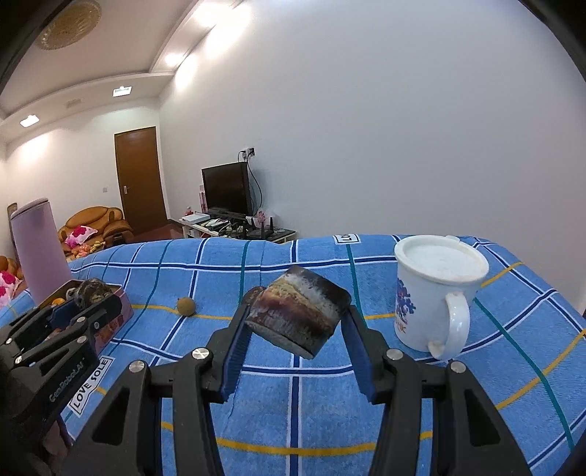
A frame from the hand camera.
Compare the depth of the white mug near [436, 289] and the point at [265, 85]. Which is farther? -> The point at [265, 85], by depth.
